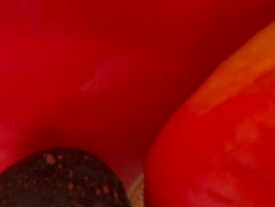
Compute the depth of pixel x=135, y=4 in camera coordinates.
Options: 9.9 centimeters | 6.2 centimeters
6.2 centimeters
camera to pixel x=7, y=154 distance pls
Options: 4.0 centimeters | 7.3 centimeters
7.3 centimeters
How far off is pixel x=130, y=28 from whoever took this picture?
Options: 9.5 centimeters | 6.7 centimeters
6.7 centimeters
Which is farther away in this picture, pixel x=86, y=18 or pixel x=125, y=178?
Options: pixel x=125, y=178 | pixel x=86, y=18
pixel x=125, y=178
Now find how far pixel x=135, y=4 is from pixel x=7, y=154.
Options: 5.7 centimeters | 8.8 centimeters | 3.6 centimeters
5.7 centimeters
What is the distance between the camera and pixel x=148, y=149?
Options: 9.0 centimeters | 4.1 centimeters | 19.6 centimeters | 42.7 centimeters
9.0 centimeters
